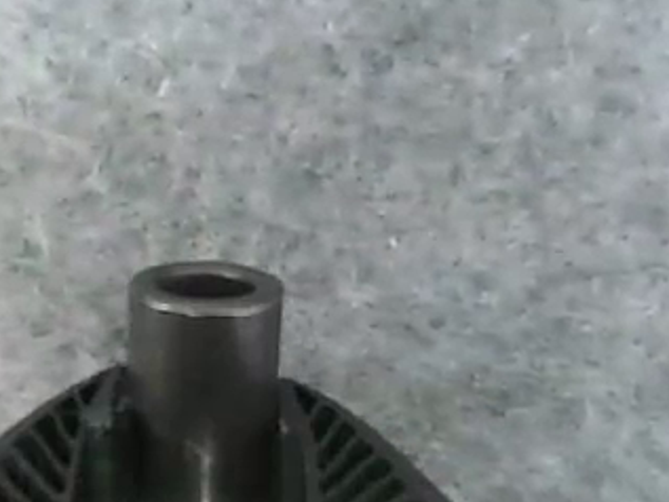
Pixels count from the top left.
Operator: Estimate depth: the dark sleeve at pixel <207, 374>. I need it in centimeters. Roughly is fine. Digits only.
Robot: 11
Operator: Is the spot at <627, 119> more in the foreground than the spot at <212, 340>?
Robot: Nope
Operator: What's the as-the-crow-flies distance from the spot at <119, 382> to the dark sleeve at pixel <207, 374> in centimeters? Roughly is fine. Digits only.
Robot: 2
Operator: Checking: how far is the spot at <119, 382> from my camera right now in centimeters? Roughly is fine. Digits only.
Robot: 12
